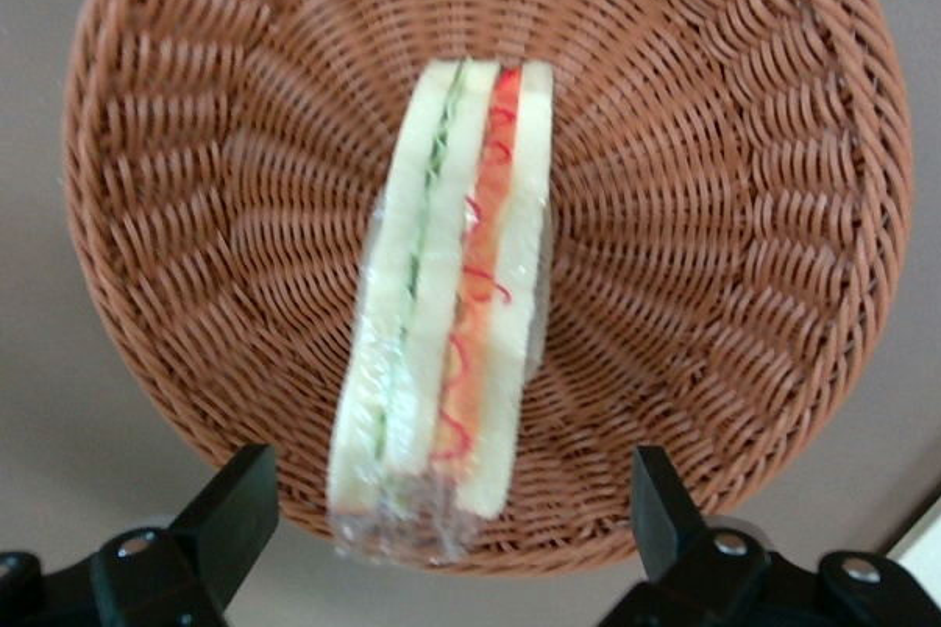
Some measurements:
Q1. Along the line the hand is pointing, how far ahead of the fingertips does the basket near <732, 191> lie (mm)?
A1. 86 mm

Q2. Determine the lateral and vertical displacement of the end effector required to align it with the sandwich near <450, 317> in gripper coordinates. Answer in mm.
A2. 3 mm to the left, 35 mm up

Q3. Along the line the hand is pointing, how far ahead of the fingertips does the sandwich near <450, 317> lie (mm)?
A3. 13 mm

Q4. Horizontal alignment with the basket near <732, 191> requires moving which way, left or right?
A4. right

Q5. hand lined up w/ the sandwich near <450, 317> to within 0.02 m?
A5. no

